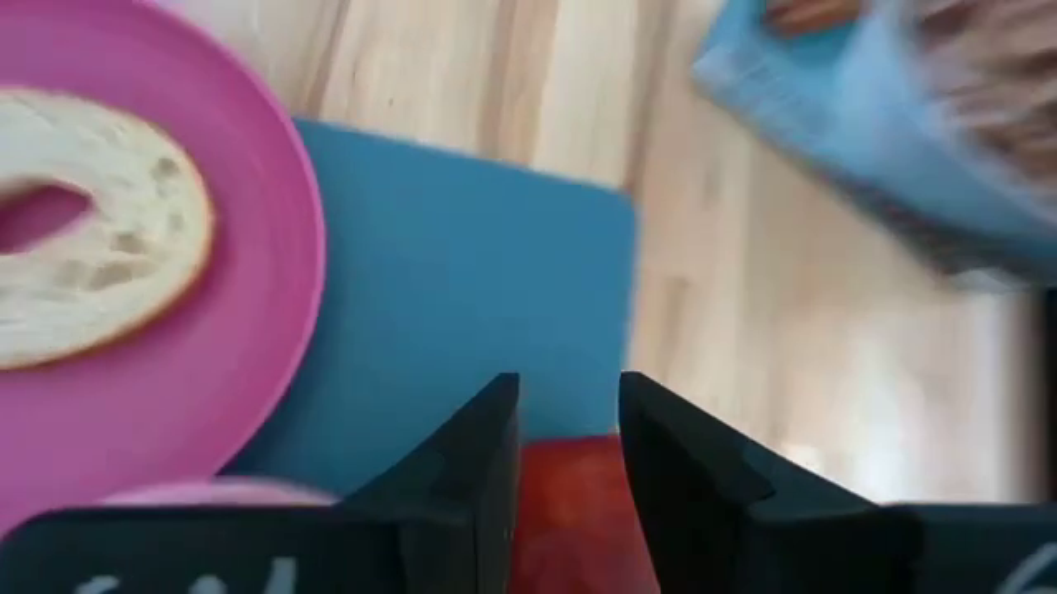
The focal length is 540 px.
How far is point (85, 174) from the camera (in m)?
0.18
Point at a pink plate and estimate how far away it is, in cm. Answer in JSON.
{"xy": [134, 414], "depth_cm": 18.5}
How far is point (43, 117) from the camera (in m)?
0.18
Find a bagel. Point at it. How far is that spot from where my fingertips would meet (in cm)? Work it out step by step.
Where the fingertips would meet: pixel (576, 393), depth ≈ 10.9 cm
Bagel: pixel (93, 281), depth ≈ 17.4 cm
Ahead = object depth - fingertip depth = 17.4 - 10.9 = 6.5 cm
Right of the fingertips ≈ -15.2 cm
Down from the fingertips ≈ -2.5 cm
Total distance = √(ahead² + right² + down²) = √(6.5² + (-15.2)² + (-2.5)²) = 16.7 cm
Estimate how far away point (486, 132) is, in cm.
24.5
